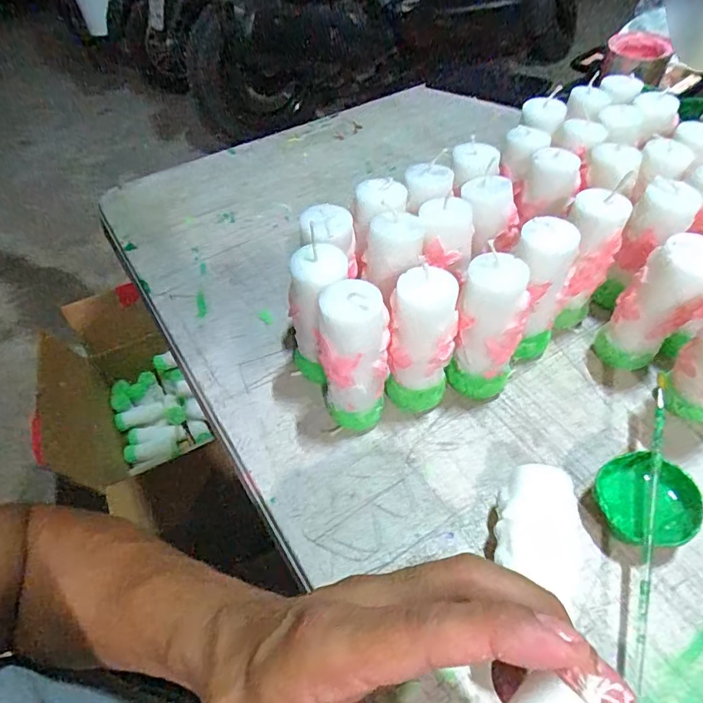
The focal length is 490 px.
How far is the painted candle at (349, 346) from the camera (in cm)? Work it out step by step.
Edge pixels: (353, 279), (353, 432)
Actual size: about 9.9 cm
Size in the image = 432 - 279 = 153 px
Depth = focal length * actual size / size in the image = 490 * 9.9 / 153 = 31.7 cm
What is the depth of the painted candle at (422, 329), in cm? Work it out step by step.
Edge pixels: (425, 263), (420, 413)
Actual size: about 9.9 cm
Size in the image = sqrt((425 - 420)^2 + (413 - 263)^2) = 150 px
Depth = focal length * actual size / size in the image = 490 * 9.9 / 150 = 32.3 cm
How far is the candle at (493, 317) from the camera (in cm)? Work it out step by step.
Edge pixels: (502, 252), (477, 399)
Actual size: about 10.1 cm
Size in the image = sqrt((502 - 477)^2 + (399 - 252)^2) = 149 px
Depth = focal length * actual size / size in the image = 490 * 10.1 / 149 = 33.2 cm
